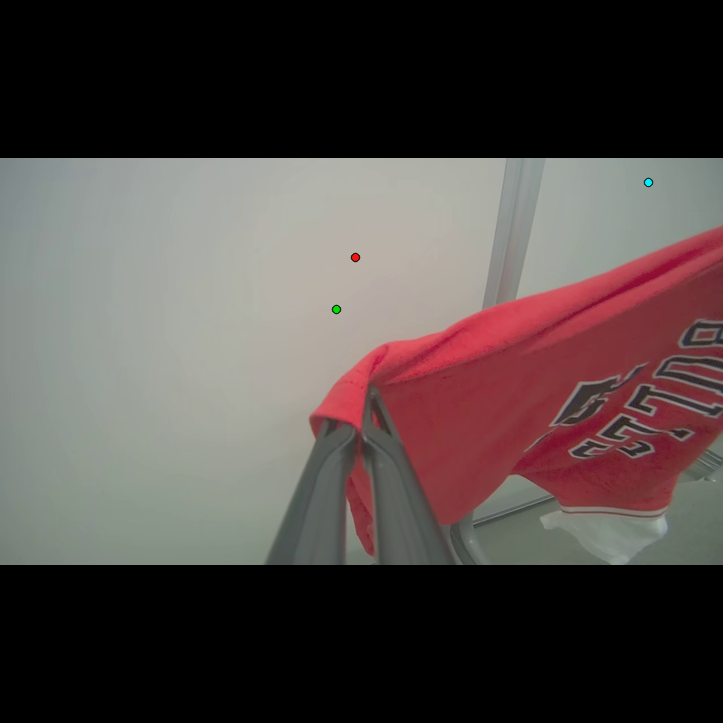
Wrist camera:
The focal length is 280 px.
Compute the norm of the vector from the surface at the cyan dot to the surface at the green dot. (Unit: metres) 0.586 metres
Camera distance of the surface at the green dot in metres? 0.322 metres
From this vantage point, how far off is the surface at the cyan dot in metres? 0.430 metres
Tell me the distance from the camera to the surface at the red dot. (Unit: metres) 0.306 metres
